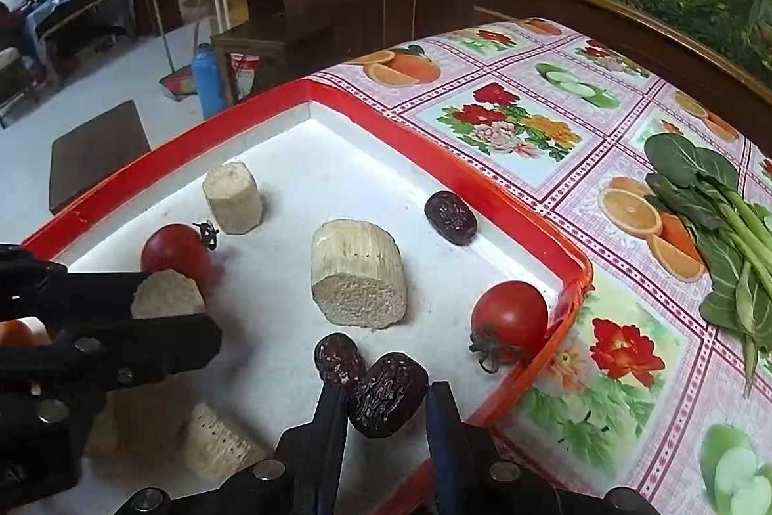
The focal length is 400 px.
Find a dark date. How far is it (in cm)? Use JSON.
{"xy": [393, 387], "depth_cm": 11.4}
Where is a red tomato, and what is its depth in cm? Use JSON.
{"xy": [510, 316], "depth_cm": 13.9}
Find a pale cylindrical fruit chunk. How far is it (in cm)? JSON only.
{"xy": [357, 265], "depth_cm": 14.1}
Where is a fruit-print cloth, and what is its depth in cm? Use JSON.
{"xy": [547, 111], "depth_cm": 27.4}
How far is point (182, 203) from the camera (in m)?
0.200
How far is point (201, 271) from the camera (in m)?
0.158
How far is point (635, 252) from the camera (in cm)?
19.4
